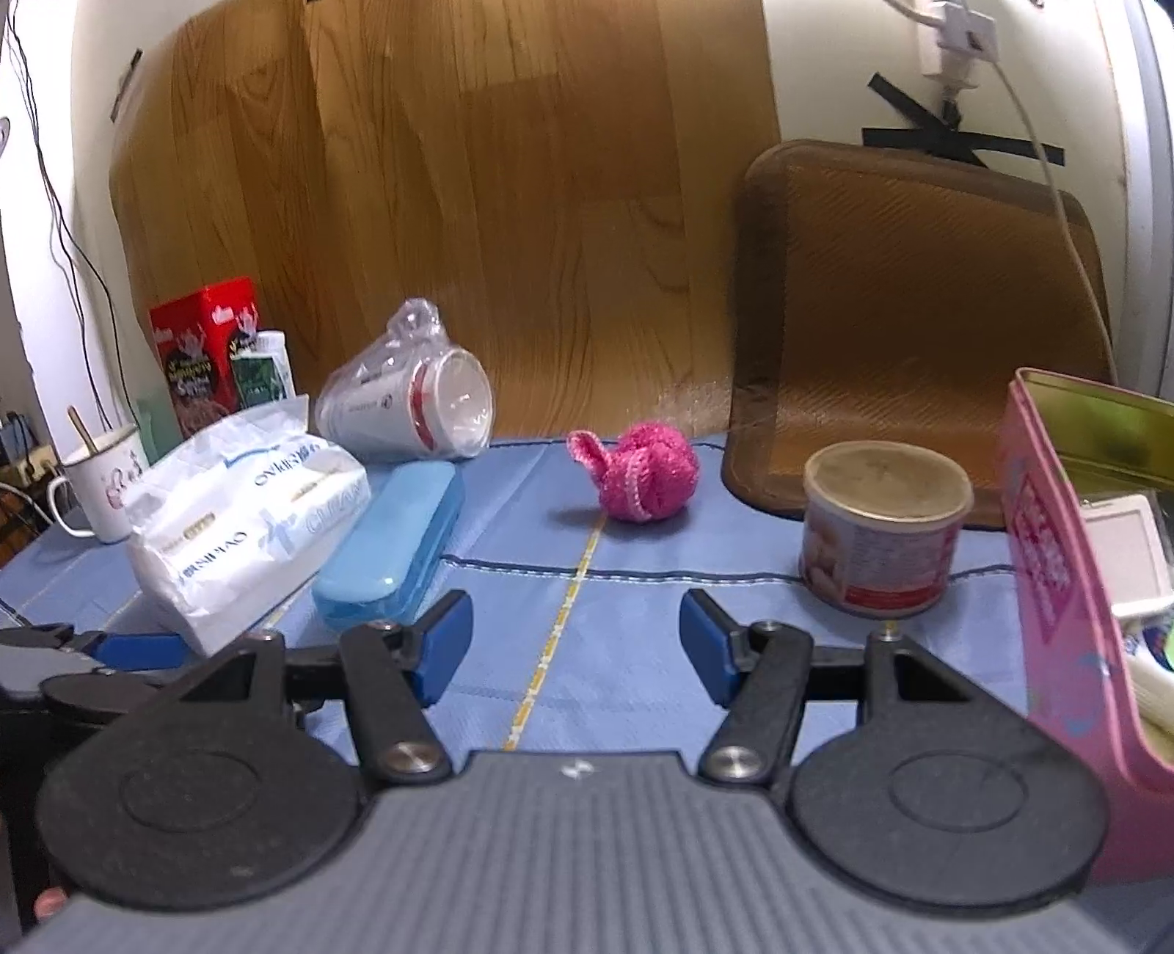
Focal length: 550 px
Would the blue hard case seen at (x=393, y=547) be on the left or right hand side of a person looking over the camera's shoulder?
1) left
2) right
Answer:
1)
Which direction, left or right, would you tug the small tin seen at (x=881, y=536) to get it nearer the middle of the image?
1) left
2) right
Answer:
1)
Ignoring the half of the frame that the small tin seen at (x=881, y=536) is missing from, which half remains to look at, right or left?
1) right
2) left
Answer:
1)
